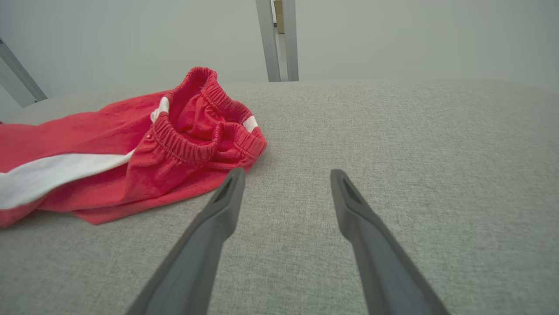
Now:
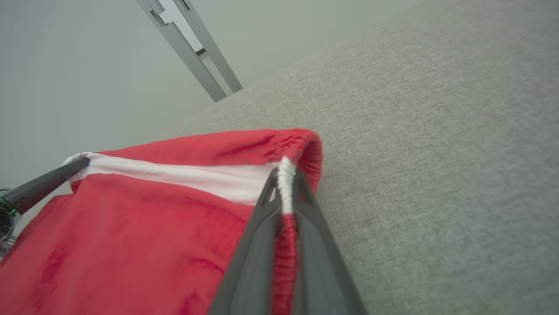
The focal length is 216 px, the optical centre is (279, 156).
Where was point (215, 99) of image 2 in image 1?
[269, 78]
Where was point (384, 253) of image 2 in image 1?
[436, 224]
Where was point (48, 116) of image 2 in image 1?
[116, 24]
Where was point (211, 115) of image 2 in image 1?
[292, 91]
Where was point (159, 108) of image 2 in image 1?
[217, 62]
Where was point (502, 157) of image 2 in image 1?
[522, 200]
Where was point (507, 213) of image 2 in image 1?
[517, 228]
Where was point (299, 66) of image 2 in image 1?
[378, 84]
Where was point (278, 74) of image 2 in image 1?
[357, 82]
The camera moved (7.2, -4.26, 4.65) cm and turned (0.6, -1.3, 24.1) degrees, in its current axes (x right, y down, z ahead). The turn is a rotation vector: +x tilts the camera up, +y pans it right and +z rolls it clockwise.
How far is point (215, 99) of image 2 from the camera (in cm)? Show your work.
Match in image 1: (269, 78)
Lens distortion: small
With the camera's turn undone = (269, 78) rotated by (-0.6, 1.3, -24.1) degrees = (243, 90)
Shift in x = 243 - 215 = 28 px
Pixels from centre = 243 - 279 = -36 px
Depth = (focal length × move right - pixels from centre × move ahead) / shift = (216 × 7.2 - (-36) × 4.65) / 28 = (1555.2 - (-167.4)) / 28 = 1722.6 / 28 = 61.5 cm
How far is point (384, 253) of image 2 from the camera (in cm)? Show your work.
Match in image 1: (436, 224)
Lens distortion: small
With the camera's turn undone = (436, 224) rotated by (-0.6, 1.3, -24.1) degrees = (459, 155)
Shift in y = 155 - 253 = -98 px
Pixels from centre = 155 - 156 = -1 px
Depth = (focal length × move down - pixels from centre × move ahead) / shift = (216 × (-4.26) - (-1) × 4.65) / (-98) = (-920.16 - (-4.65)) / (-98) = -915.51 / (-98) = 9.3 cm
